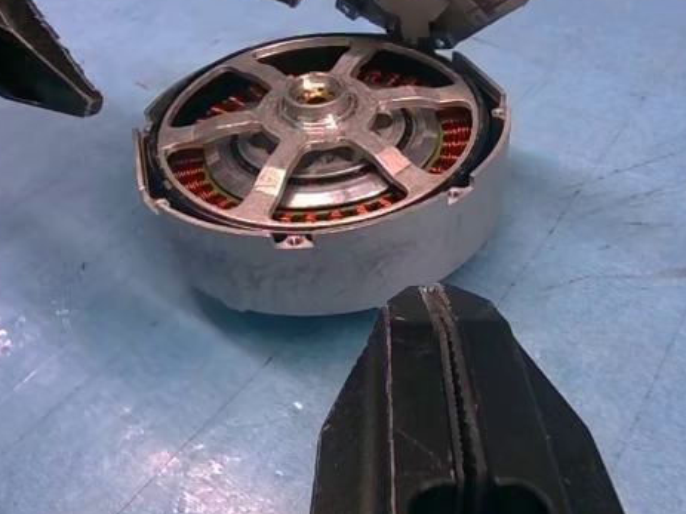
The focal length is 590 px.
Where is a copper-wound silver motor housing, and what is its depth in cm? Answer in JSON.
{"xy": [320, 172], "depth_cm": 13.9}
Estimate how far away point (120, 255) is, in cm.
16.9
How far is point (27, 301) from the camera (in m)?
0.159
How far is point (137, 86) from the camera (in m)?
0.244
